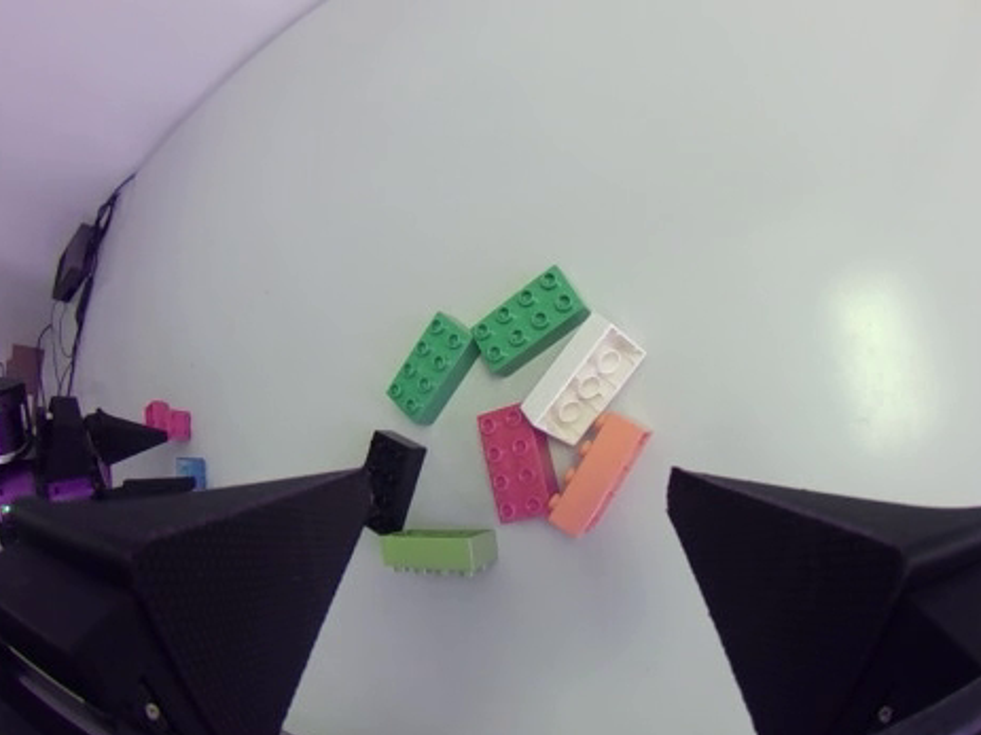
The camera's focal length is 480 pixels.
### Work out how long the pink large brick at <524, 479> is. In cm, please. Answer in JSON.
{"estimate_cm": 6.0}

### Is the pink large brick at <524, 479>'s width under 8 centimeters? Answer in JSON.
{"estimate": true}

